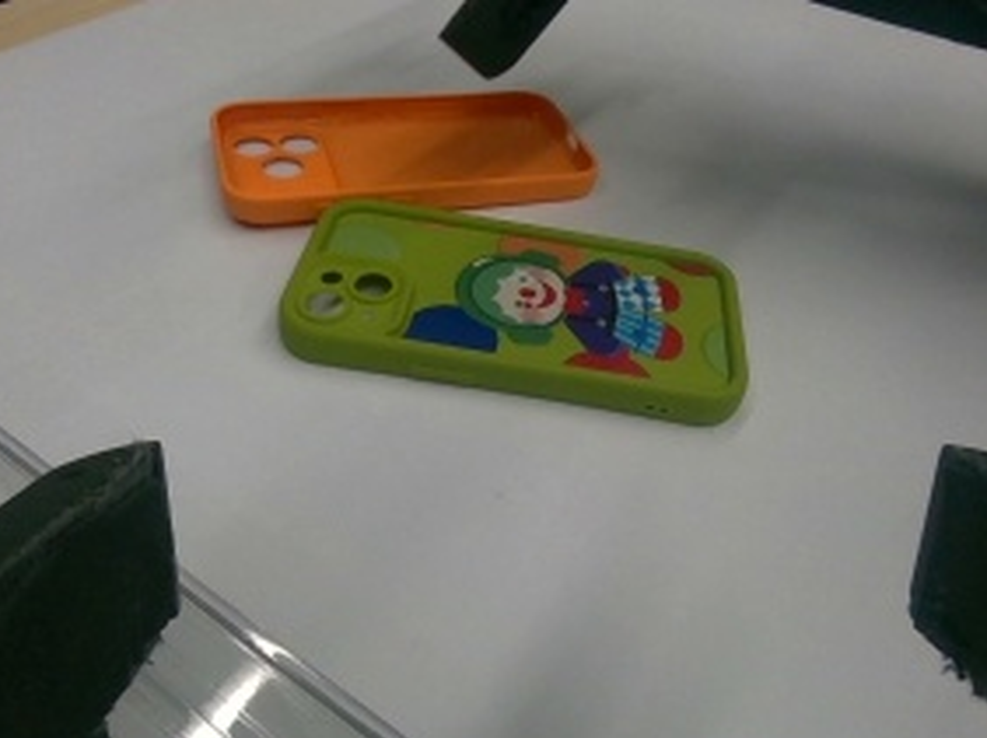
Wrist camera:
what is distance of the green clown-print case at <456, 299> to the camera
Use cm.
approximately 25.2cm
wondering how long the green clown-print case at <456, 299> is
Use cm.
approximately 14.9cm
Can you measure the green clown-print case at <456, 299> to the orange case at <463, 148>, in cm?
approximately 11.3cm
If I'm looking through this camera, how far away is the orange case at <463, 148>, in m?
approximately 0.333m
